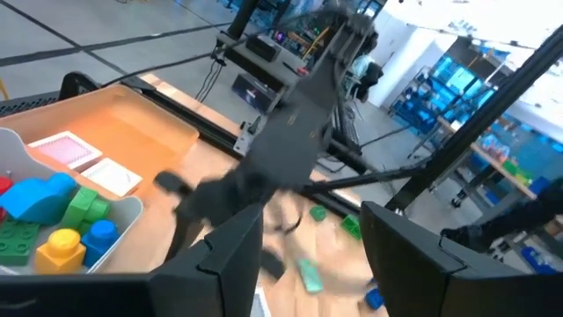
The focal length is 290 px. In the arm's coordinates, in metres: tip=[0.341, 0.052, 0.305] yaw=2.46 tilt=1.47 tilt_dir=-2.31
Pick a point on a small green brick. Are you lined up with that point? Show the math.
Small green brick: pixel (18, 232)
Where the gripper would land, going straight down: below the image
Gap right in the image ~ -0.186 m
Gap up in the image ~ 0.148 m
Image right, in the arm's axes = (cos(yaw), sin(yaw)) = (cos(2.46), sin(2.46)) = (-0.777, 0.630)
Image up, in the arm's axes = (-sin(yaw), cos(yaw)) = (-0.630, -0.777)
Move = gap right * image right + gap up * image up = -0.186 * (-0.777, 0.630) + 0.148 * (-0.630, -0.777) = (0.051, -0.232) m
New position = tip + move = (0.341, 0.052) + (0.051, -0.232) = (0.392, -0.180) m
Distance to move = sqrt(0.051**2 + (-0.232)**2) = 0.238 m
Lined up (within 0.02 m)? 0.238 >= 0.02, so no
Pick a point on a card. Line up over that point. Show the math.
Card: pixel (108, 174)
Where the gripper would land, going straight down: below the image
Gap right in the image ~ -0.166 m
Gap up in the image ~ 0.286 m
Image right, in the arm's axes = (cos(yaw), sin(yaw)) = (cos(2.46), sin(2.46)) = (-0.777, 0.630)
Image up, in the arm's axes = (-sin(yaw), cos(yaw)) = (-0.630, -0.777)
Move = gap right * image right + gap up * image up = -0.166 * (-0.777, 0.630) + 0.286 * (-0.630, -0.777) = (-0.051, -0.327) m
New position = tip + move = (0.341, 0.052) + (-0.051, -0.327) = (0.290, -0.275) m
Distance to move = sqrt((-0.051)**2 + (-0.327)**2) = 0.331 m
Lined up already (within 0.02 m)? 0.331 >= 0.02, so no
